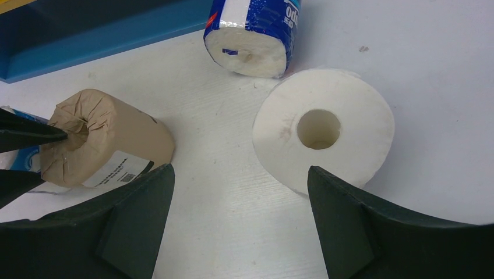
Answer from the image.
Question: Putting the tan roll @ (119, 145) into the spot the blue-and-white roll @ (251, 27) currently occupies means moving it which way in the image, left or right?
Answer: right

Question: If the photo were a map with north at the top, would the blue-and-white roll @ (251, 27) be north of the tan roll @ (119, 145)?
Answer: yes

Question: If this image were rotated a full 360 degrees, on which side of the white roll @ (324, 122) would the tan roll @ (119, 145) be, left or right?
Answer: left

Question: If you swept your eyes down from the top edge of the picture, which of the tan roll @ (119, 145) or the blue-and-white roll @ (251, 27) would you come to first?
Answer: the blue-and-white roll

